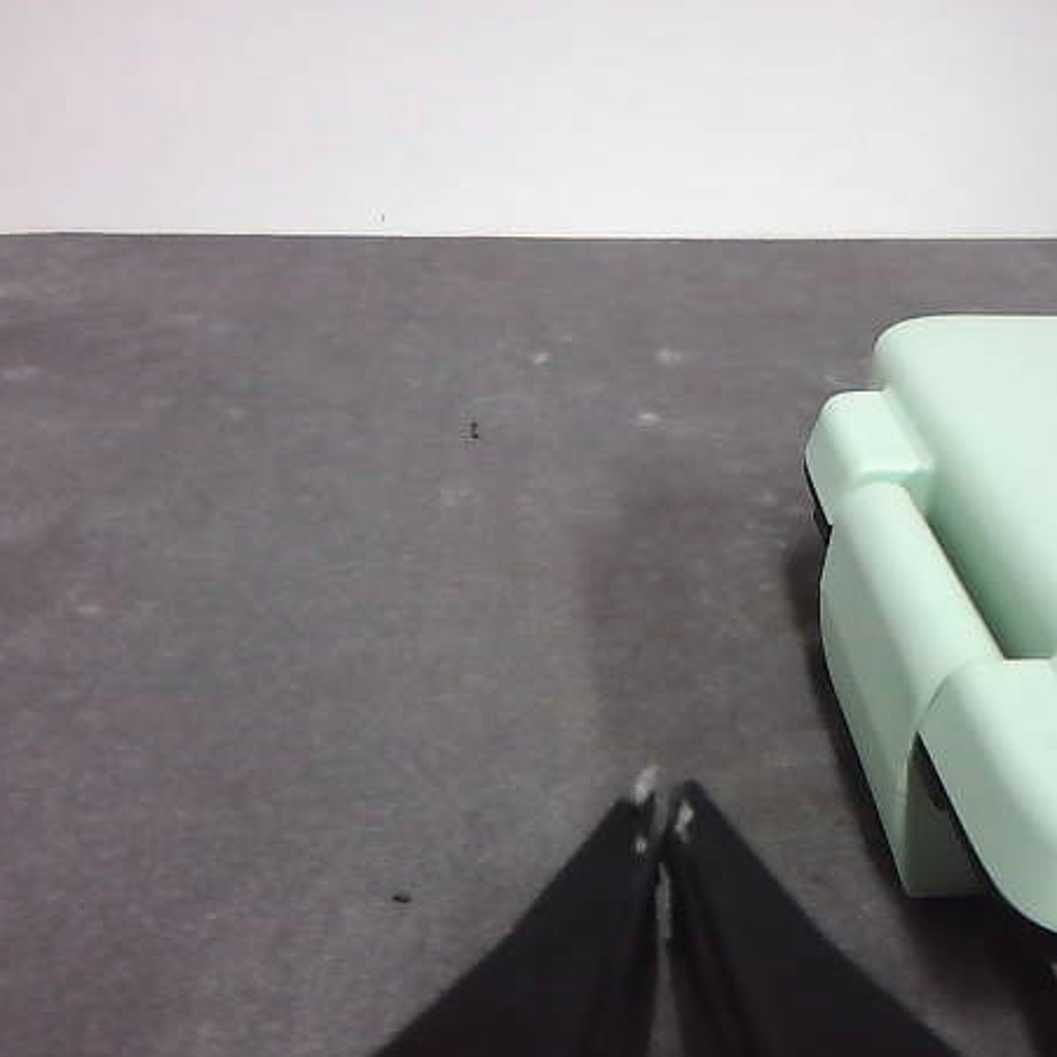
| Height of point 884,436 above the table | 7.9 centimetres |
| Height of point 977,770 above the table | 6.9 centimetres |
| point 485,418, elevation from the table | 0.0 centimetres |
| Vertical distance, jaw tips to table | 11.4 centimetres |
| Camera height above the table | 20.7 centimetres |
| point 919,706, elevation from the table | 6.4 centimetres |
